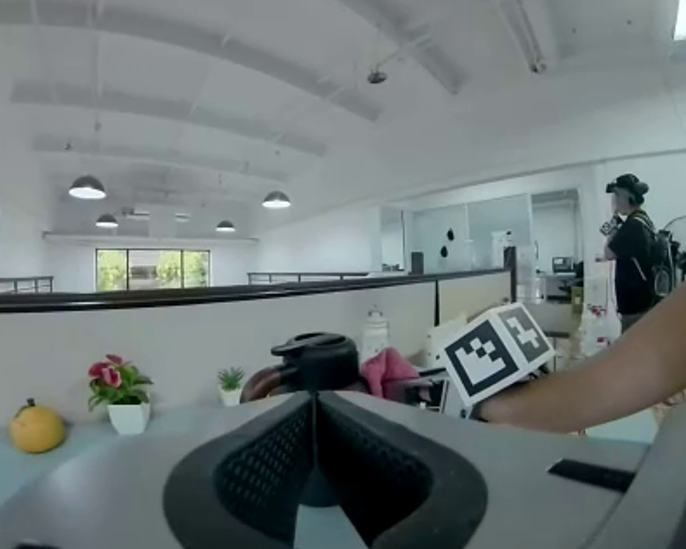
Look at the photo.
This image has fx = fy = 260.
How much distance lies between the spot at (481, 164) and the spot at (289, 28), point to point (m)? approx. 2.95 m
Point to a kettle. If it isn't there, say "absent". (313, 362)
